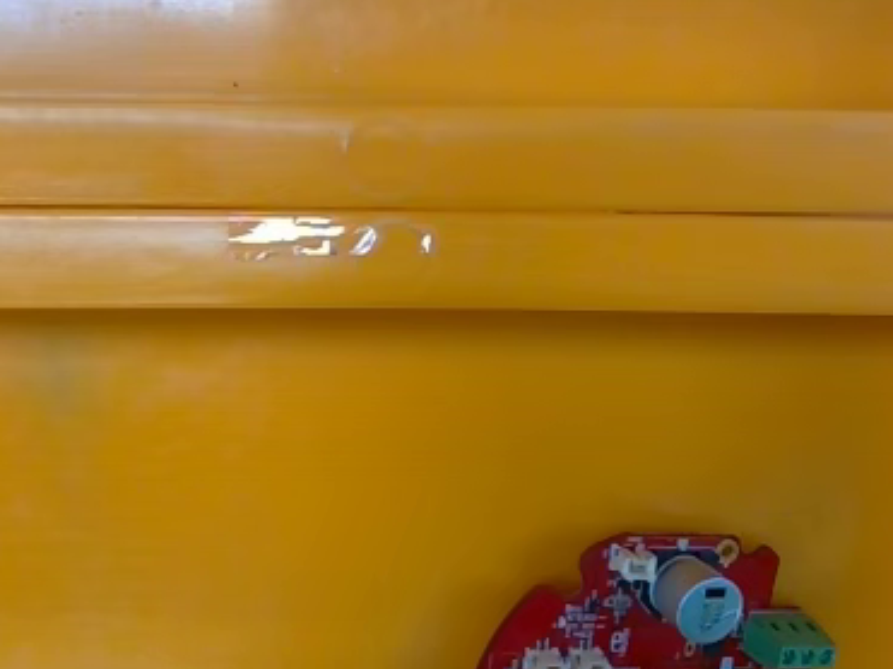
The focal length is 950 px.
* **the silver cylindrical component near (701, 602) real width:** 0.8 in.
* **the silver cylindrical component near (701, 602) depth estimate:** 8.1 in.
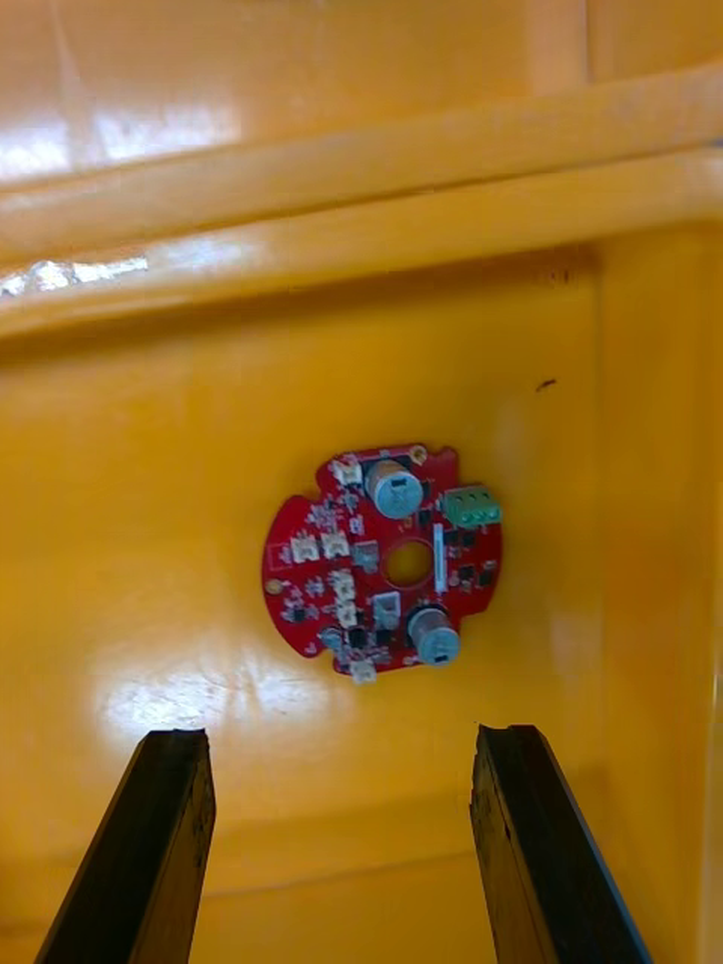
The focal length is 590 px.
* **the circuit board real width:** 3.5 in.
* **the circuit board depth estimate:** 8.3 in.
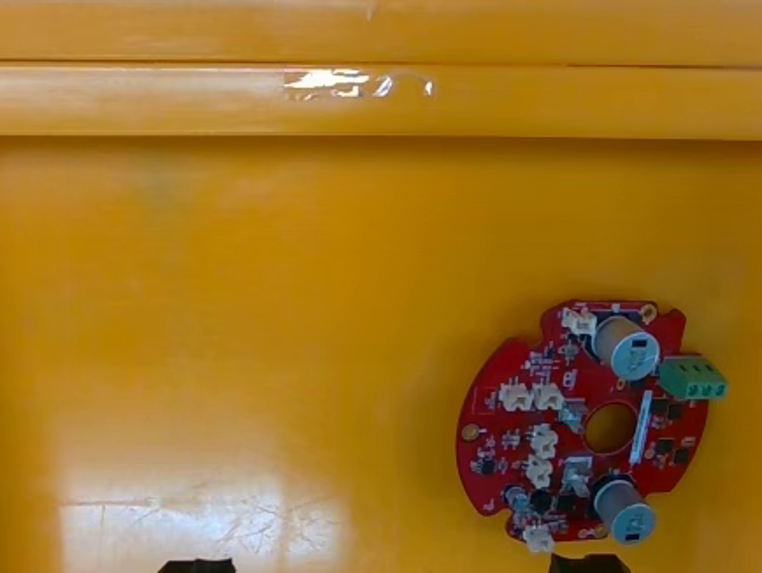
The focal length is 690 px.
* **the red circuit board depth estimate:** 8.9 in.
